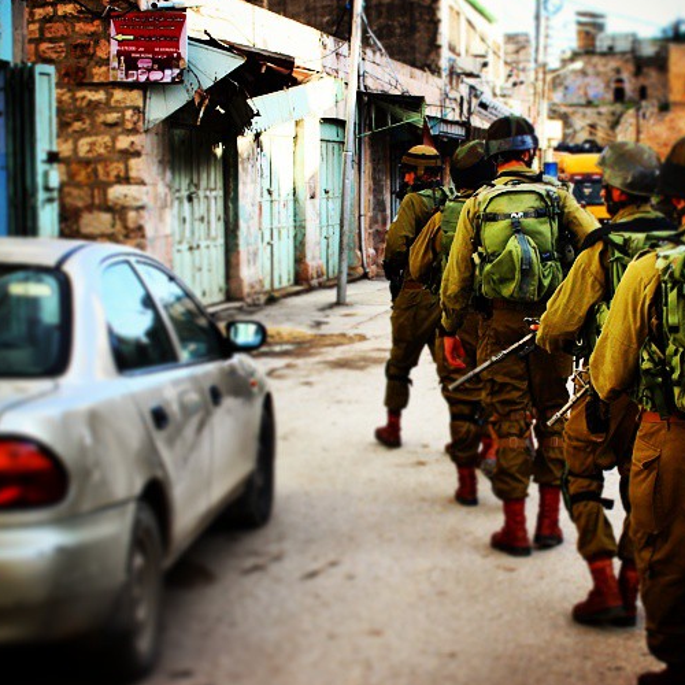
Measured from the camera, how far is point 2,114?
25.9 ft

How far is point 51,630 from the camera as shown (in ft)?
9.85

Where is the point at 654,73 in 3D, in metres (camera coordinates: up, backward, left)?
(17.20, -71.11, -19.91)

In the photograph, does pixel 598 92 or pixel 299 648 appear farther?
pixel 598 92

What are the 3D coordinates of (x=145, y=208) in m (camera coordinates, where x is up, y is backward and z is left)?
(1.50, -12.69, 2.21)

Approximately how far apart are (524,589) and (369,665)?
3.82ft

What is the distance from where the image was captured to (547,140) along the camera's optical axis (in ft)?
164

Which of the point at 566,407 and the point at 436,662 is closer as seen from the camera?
the point at 436,662

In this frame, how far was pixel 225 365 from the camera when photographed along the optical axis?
4826 millimetres

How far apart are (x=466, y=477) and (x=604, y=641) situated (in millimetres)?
1989

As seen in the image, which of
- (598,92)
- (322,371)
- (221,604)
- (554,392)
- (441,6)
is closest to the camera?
(221,604)

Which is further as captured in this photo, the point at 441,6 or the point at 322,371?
the point at 441,6

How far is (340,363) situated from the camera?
36.7ft

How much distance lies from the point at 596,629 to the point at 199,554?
1.76 m

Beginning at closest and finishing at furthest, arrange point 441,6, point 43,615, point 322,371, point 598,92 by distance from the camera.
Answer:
point 43,615 < point 322,371 < point 441,6 < point 598,92

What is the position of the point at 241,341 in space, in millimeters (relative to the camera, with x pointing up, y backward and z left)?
(3, -4913, 439)

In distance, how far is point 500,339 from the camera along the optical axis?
5.54 metres

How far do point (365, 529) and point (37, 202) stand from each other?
12.2ft

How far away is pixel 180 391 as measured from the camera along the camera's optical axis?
13.1ft

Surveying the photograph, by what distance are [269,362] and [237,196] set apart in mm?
4844

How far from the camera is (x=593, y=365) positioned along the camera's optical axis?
153 inches

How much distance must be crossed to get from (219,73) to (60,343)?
29.7 ft

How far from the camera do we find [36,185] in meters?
7.92
